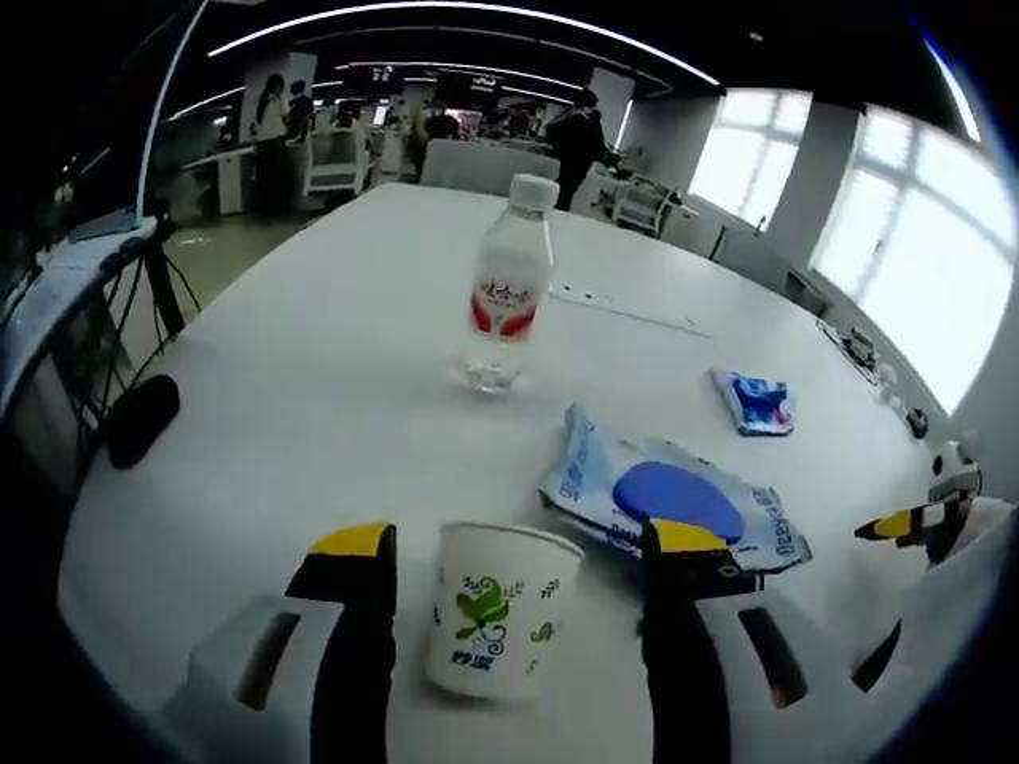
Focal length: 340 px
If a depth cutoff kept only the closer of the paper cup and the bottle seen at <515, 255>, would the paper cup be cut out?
no

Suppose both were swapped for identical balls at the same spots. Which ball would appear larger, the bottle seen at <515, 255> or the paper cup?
the paper cup

